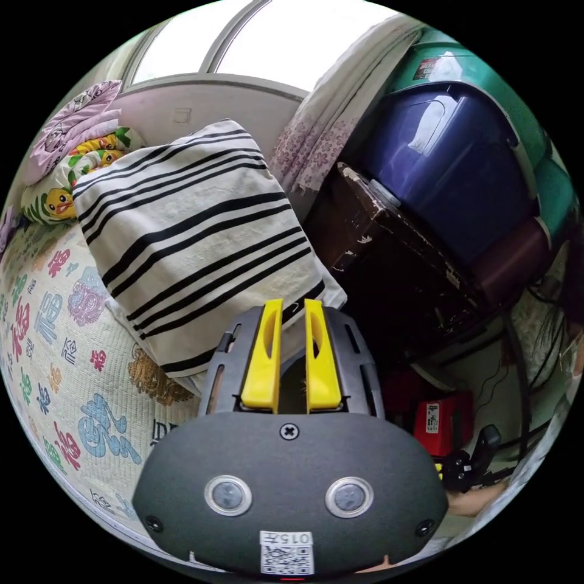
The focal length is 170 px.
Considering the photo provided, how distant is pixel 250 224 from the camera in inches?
7.42

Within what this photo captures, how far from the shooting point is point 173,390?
25.2cm

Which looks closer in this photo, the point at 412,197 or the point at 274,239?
the point at 274,239

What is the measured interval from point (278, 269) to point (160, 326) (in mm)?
155

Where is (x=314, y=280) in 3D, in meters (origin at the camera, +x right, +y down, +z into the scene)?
(0.028, -0.024, 0.236)

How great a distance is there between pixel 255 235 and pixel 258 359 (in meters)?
0.156

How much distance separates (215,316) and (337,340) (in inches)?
5.13

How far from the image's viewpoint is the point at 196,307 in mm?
155

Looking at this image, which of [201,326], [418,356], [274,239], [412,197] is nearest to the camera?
[201,326]

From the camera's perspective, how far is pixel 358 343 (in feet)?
0.278

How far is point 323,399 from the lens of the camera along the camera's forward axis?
0.062 m

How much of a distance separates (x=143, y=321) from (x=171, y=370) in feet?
0.229

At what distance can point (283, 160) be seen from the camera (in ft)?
1.638

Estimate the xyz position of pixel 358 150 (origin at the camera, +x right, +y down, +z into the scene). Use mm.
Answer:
(216, -497, 426)

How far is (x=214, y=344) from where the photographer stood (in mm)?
171

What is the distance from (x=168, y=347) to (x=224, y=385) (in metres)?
0.157

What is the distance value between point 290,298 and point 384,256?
0.226 meters

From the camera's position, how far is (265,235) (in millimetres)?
199

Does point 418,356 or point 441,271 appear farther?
point 418,356

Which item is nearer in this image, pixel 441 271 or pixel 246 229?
pixel 246 229

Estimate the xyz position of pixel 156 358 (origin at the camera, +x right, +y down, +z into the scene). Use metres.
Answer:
(-0.181, 0.079, 0.172)

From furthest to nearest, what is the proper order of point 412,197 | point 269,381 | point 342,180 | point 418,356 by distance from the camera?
point 418,356 → point 342,180 → point 412,197 → point 269,381

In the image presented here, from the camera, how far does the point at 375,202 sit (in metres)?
0.237
